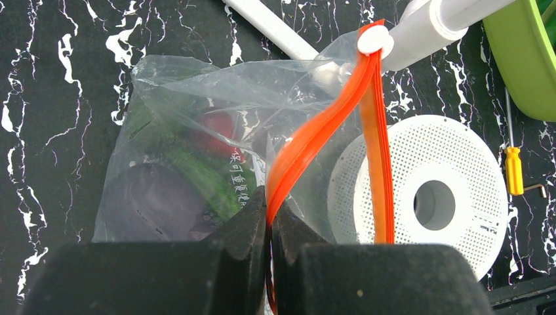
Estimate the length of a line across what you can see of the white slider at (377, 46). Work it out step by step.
Actual size ≈ 1.6 cm
Opposite edges: (366, 29), (384, 58)
Apparent size = √((384 − 366)² + (58 − 29)²) = 34 px
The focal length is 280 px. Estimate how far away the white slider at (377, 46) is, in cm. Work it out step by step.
Distance = focal length × actual size ÷ apparent size = 280 × 1.6 ÷ 34 = 13.2 cm
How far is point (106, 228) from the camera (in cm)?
28.9
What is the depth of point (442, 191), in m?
0.321
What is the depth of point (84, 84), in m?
0.294
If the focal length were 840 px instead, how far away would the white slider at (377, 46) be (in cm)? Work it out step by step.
Distance = focal length × actual size ÷ apparent size = 840 × 1.6 ÷ 34 = 39.5 cm
